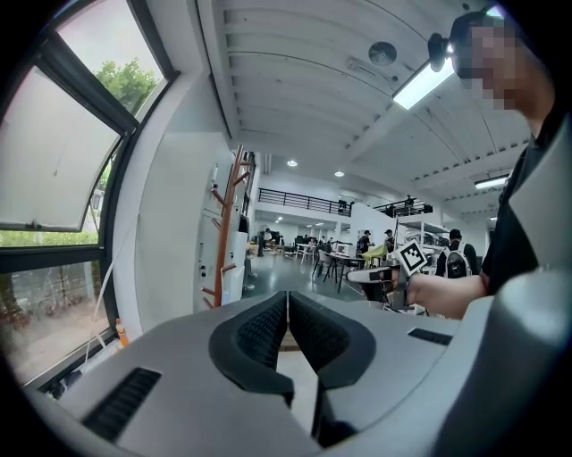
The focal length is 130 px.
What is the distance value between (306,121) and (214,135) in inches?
62.83

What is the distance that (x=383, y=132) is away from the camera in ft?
4.298

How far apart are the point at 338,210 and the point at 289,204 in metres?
1.906

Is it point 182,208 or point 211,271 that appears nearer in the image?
point 182,208

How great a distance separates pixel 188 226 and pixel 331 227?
5.171 m

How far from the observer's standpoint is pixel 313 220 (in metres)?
5.152

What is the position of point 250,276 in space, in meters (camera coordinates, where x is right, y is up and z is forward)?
(-0.819, -1.114, 2.934)

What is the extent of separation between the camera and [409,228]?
8.013 feet

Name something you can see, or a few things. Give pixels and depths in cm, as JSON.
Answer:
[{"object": "stand", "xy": [223, 233], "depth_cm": 56.4}]

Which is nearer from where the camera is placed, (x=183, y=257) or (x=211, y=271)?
(x=183, y=257)

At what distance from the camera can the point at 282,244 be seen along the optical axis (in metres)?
5.004

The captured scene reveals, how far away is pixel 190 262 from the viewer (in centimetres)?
59.2

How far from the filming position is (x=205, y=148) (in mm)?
630

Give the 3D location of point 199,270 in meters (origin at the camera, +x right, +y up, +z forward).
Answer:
(-0.483, -0.237, 0.660)

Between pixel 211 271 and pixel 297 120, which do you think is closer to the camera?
pixel 211 271

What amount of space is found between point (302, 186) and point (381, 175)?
2.938 metres

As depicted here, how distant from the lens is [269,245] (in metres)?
4.943

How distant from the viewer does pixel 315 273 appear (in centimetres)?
378.3
